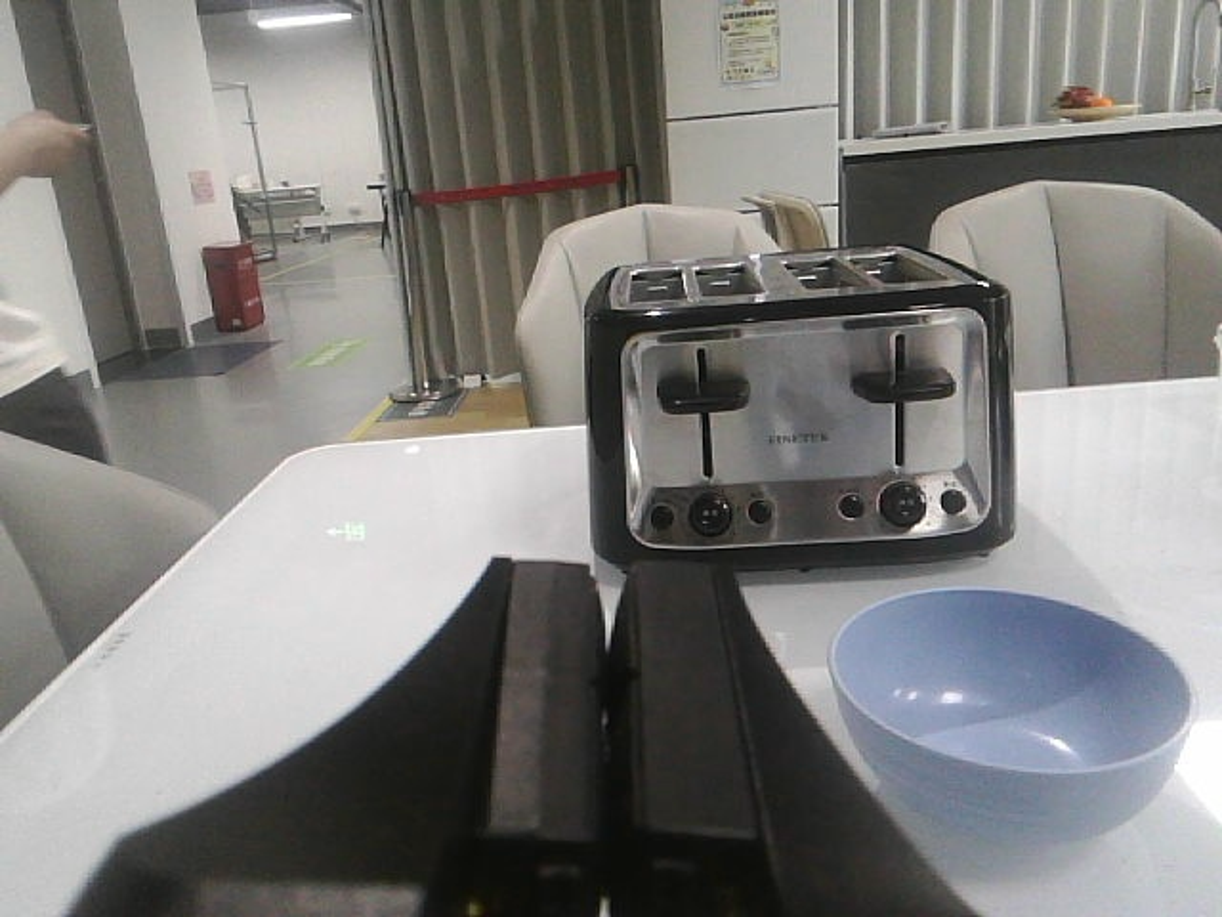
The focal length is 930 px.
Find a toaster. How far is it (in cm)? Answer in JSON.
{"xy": [799, 409], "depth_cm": 55.9}
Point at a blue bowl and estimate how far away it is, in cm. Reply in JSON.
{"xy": [1012, 715], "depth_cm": 42.2}
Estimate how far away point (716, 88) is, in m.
3.146
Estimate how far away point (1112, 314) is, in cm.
135.6
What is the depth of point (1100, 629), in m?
0.409
